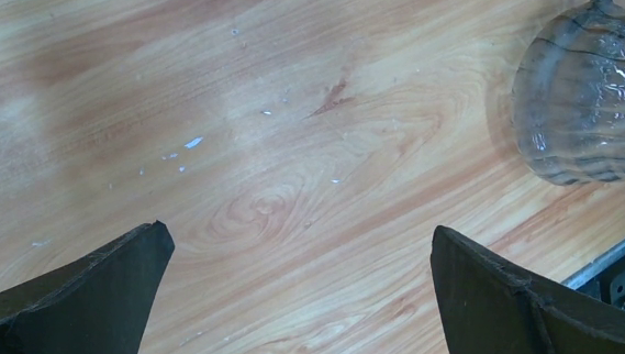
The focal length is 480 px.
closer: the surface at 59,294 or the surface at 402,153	surface at 59,294
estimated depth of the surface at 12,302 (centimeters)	8.3
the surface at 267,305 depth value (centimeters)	25.7
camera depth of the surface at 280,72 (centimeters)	22.8
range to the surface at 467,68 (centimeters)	27.4
